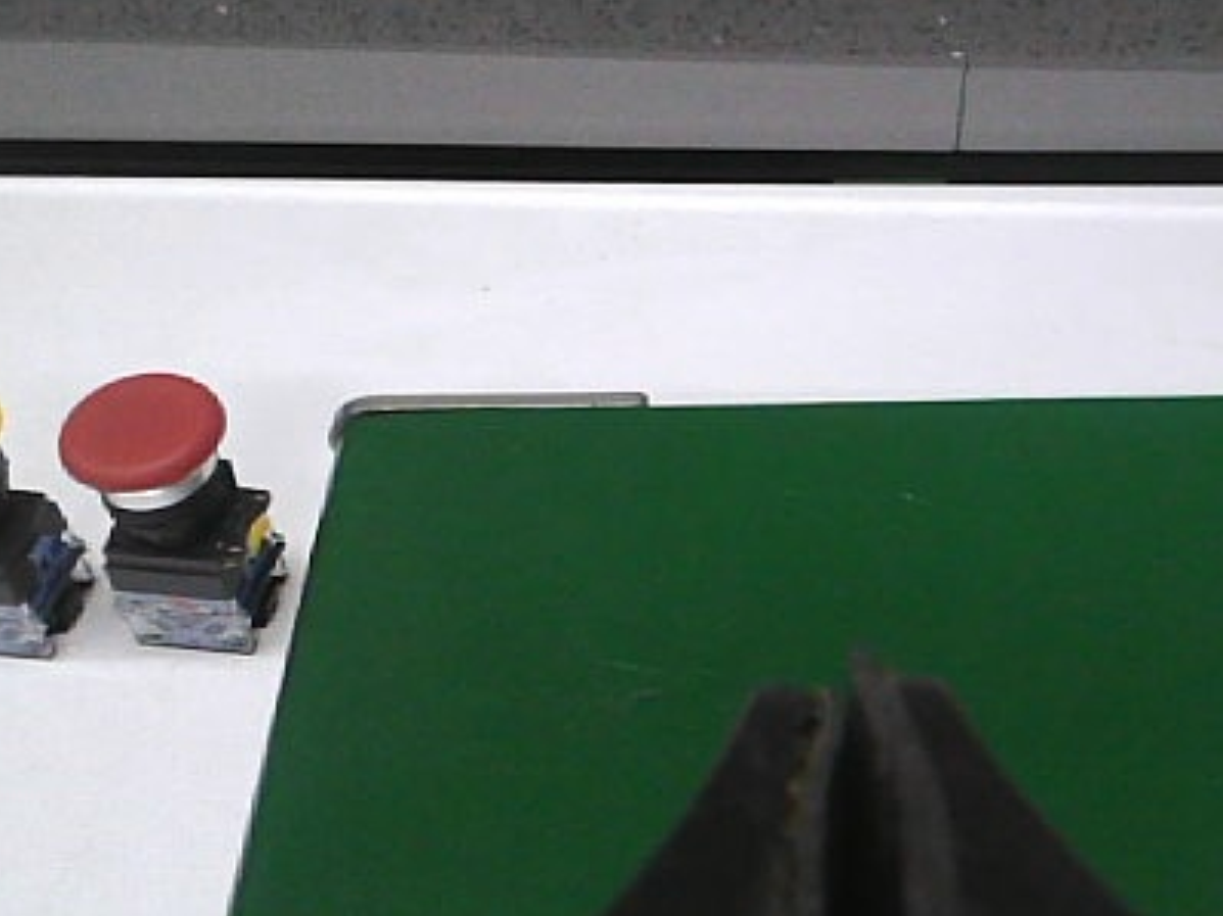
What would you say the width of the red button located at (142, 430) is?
about 3.7 centimeters
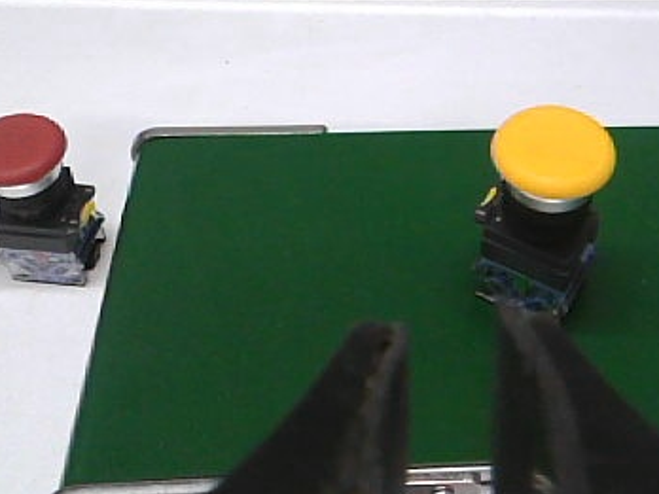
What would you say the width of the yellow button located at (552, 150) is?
about 3.9 centimeters
